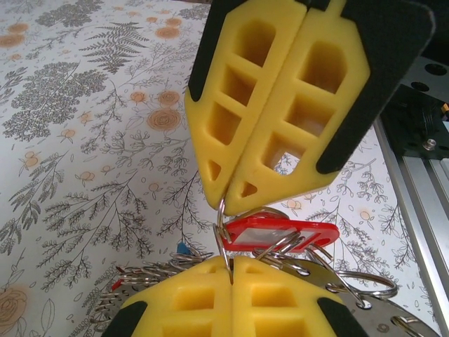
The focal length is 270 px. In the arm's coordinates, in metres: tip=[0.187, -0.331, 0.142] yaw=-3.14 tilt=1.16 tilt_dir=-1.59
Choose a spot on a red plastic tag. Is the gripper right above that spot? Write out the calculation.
Red plastic tag: at (253, 232)
Where the gripper would land: (224, 336)
Gap right in the image ≈ 0.008 m
Gap up in the image ≈ 0.010 m
Image right, in the arm's axes = (cos(yaw), sin(yaw)) = (cos(-3.14), sin(-3.14)) = (-1.000, -0.002)
Image up, in the arm's axes = (-sin(yaw), cos(yaw)) = (0.002, -1.000)
Move = gap right * image right + gap up * image up = 0.008 * (-1.000, -0.002) + 0.010 * (0.002, -1.000) = (-0.008, -0.010) m
Goal = tip + move = (0.187, -0.331) + (-0.008, -0.010) = (0.179, -0.341) m
Distance to move = sqrt((-0.008)^2 + (-0.010)^2) = 0.013 m
Lined up (within 0.02 m)? 0.013 < 0.02, so yes
